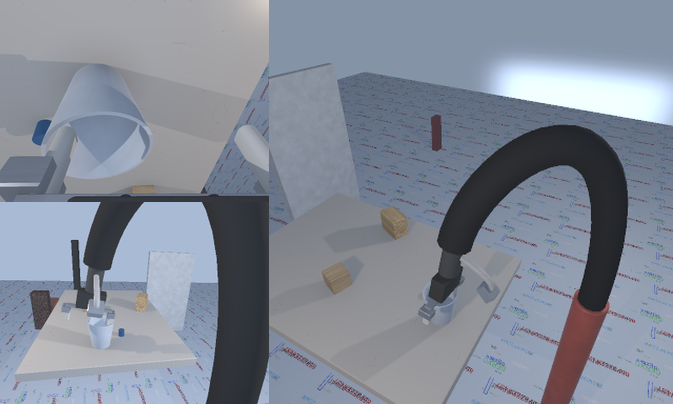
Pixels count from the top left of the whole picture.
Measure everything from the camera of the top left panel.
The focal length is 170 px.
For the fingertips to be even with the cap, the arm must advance 2.6 in.
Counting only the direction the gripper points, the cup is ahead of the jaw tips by 2.1 in.
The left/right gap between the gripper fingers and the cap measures 4.9 in left.
